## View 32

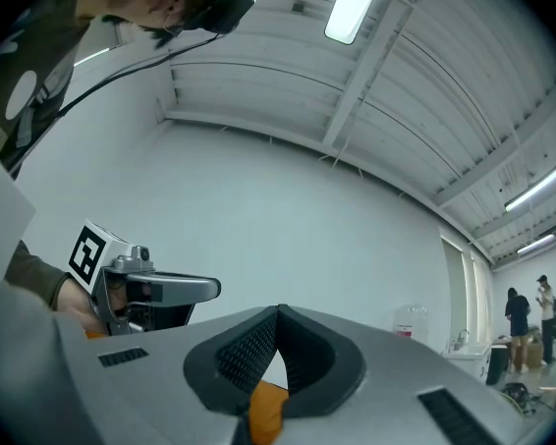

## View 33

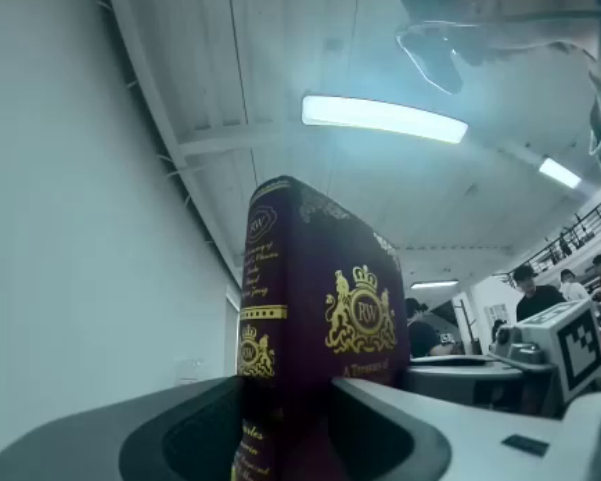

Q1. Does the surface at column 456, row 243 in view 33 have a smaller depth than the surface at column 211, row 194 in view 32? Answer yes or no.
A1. no

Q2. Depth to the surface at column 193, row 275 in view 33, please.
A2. 194.5cm

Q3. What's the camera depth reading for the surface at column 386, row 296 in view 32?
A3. 99.3cm

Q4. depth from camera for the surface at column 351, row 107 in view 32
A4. 102.0cm

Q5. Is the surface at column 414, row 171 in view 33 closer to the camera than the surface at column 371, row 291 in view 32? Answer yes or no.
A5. no

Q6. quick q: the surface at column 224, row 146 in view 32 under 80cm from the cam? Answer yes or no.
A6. no

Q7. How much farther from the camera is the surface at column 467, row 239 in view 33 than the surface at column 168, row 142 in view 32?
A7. 193.3cm

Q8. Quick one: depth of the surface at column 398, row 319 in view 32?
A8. 83.1cm

